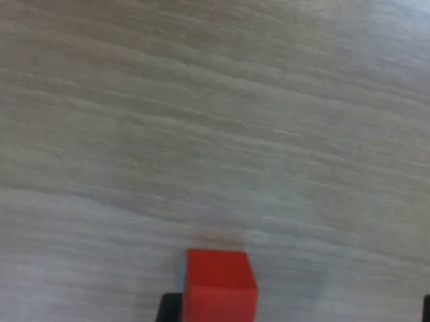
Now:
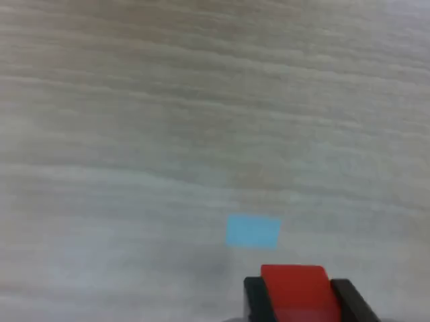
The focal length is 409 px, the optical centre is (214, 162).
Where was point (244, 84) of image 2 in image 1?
[212, 100]
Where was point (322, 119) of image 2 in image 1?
[298, 148]
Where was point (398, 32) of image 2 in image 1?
[387, 57]
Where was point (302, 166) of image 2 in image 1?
[272, 200]
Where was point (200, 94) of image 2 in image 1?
[159, 108]
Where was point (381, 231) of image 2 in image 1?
[355, 279]
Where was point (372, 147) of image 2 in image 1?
[351, 184]
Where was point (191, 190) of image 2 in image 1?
[141, 221]
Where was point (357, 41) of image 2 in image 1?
[342, 63]
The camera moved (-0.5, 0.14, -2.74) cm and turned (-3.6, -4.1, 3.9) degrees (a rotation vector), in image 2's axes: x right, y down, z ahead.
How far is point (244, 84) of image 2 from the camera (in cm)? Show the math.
Same point in image 1: (212, 100)
Lens distortion: small
Corrected for the turn = (212, 100) rotated by (3.6, 4.1, -3.9) degrees = (236, 73)
Disparity in y = 73 - 84 = -11 px
Pixels from centre = 73 - 162 = -89 px
Depth = (focal length × move down - pixels from centre × move ahead) / disparity = (409 × 0.14 - (-89) × (-2.74)) / (-11) = (57.26 - 243.86) / (-11) = -186.6 / (-11) = 17.0 cm
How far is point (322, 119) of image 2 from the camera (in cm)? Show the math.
Same point in image 1: (298, 148)
Lens distortion: small
Corrected for the turn = (298, 148) rotated by (3.6, 4.1, -3.9) degrees = (327, 115)
Disparity in x = 327 - 322 = 5 px, too small to triangulate
Estimated depth ≈ 18.7 cm
